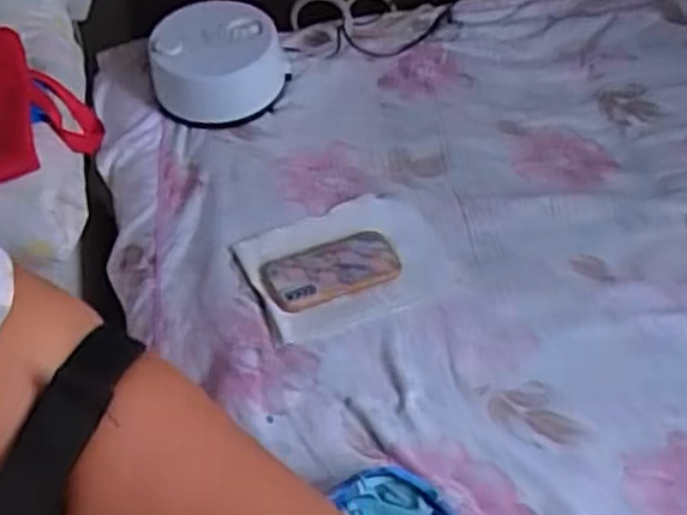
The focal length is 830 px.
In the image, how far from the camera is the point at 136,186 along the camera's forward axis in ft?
3.919

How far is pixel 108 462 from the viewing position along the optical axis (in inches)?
11.39

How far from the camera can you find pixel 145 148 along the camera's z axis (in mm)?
1218

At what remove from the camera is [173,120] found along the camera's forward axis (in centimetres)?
122.8

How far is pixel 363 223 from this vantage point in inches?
43.39

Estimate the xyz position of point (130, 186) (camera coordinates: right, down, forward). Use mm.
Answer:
(-311, -103, 1199)

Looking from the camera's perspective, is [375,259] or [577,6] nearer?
[375,259]

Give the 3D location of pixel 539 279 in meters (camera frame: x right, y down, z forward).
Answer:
(0.255, 0.028, 1.078)

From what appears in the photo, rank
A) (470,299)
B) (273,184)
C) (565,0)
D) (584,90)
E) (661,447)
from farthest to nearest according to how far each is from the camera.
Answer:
1. (565,0)
2. (584,90)
3. (273,184)
4. (470,299)
5. (661,447)

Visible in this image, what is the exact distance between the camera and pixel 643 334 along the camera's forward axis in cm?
102.5

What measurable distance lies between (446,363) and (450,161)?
378mm

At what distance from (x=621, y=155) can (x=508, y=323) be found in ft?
1.337

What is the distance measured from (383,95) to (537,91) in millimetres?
266

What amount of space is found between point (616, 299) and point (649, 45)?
2.108 ft

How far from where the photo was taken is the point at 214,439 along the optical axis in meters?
0.297

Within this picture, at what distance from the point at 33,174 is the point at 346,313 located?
15.64 inches

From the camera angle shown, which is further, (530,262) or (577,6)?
(577,6)

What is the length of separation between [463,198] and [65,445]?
934 millimetres

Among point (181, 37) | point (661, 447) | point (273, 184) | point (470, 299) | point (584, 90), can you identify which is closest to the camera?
point (661, 447)

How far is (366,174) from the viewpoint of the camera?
1.183 m

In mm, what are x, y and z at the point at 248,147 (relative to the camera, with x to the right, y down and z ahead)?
(-140, -161, 1208)

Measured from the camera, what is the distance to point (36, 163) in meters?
0.913

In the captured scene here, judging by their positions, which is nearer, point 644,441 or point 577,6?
point 644,441
